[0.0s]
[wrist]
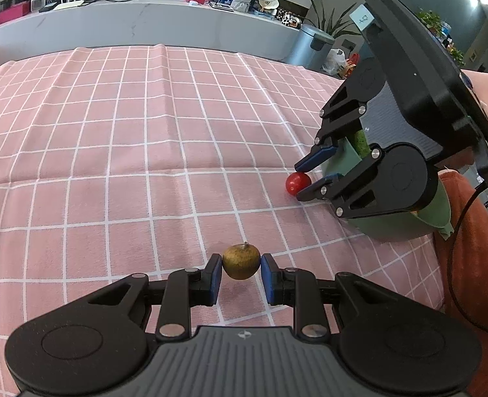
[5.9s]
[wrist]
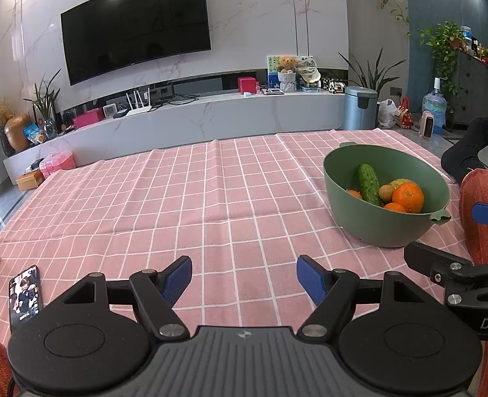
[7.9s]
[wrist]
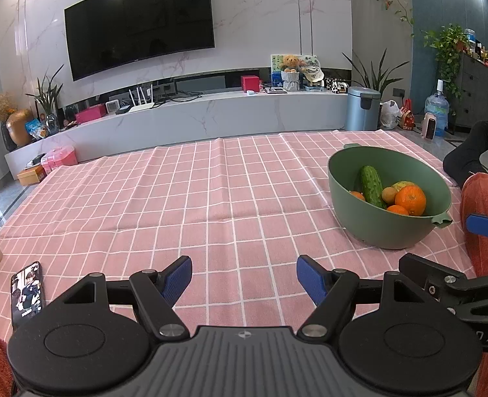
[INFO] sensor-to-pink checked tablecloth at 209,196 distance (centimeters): 42.6
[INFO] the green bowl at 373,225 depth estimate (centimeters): 25.7
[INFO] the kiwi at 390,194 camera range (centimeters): 29.7
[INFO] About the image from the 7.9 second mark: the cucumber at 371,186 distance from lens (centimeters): 33.8
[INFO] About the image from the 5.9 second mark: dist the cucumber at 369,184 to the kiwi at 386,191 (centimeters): 4.1
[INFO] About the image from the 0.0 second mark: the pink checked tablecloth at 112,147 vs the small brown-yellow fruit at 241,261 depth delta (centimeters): 6.7
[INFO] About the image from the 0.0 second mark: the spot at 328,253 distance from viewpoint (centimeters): 23.1
